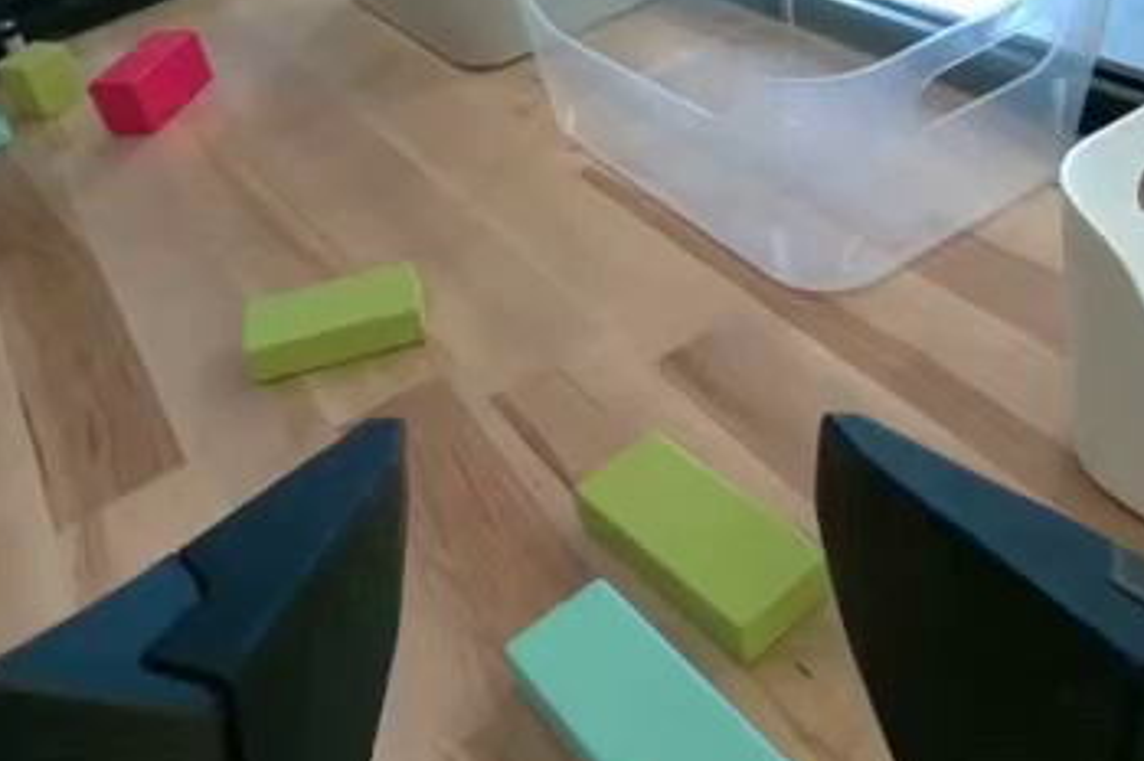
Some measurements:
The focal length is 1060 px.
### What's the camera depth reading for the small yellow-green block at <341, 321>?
35.7 centimetres

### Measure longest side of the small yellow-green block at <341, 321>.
6.1 centimetres

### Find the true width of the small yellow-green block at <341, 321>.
2.8 centimetres

